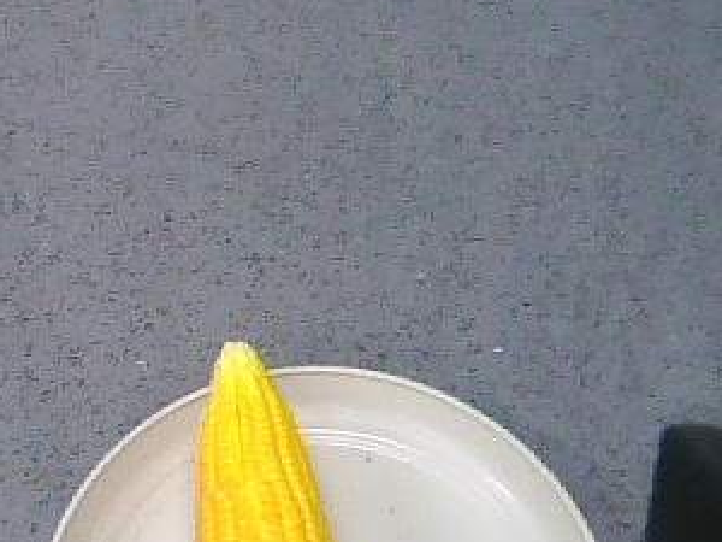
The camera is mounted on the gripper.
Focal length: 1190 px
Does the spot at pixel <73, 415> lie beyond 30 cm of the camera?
Yes.

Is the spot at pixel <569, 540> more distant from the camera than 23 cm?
Yes.

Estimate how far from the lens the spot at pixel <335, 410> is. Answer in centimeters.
47.7 cm.

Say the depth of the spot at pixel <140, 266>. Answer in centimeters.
54.6 cm.

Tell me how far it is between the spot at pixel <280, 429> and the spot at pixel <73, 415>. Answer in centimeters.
10.5 cm.

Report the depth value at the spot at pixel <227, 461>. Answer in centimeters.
41.9 cm.

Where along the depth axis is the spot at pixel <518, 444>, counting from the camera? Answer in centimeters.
45.7 cm.

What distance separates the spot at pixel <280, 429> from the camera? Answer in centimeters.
43.2 cm.

